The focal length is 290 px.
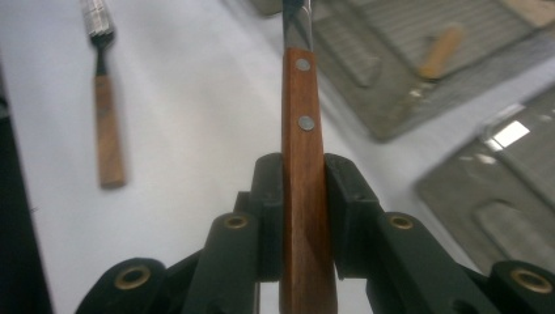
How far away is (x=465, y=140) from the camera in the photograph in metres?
0.24

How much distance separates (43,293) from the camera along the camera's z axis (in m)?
0.17

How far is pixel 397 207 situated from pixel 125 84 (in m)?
0.24

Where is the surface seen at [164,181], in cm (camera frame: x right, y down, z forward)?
(-8.1, 1.7, 20.4)

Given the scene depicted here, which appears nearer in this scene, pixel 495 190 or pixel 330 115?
pixel 495 190

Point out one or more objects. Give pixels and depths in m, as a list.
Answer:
- knife [303, 98]: 0.108 m
- wooden handle [107, 131]: 0.208 m

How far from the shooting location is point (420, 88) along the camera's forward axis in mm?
169

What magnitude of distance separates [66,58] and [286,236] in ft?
0.91

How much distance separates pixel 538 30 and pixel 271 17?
0.22 meters

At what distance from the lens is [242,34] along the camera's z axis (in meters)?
0.28

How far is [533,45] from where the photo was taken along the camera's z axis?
20.7 centimetres

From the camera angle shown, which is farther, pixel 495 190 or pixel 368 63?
pixel 368 63

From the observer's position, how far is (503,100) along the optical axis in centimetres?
26.1

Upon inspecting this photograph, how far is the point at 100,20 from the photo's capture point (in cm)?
27.4

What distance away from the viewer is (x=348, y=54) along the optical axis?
21.6 cm

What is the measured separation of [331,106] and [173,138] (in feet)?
0.44

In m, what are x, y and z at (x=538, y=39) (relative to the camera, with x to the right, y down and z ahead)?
(0.187, -0.084, 0.203)

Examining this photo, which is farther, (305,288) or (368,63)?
(368,63)
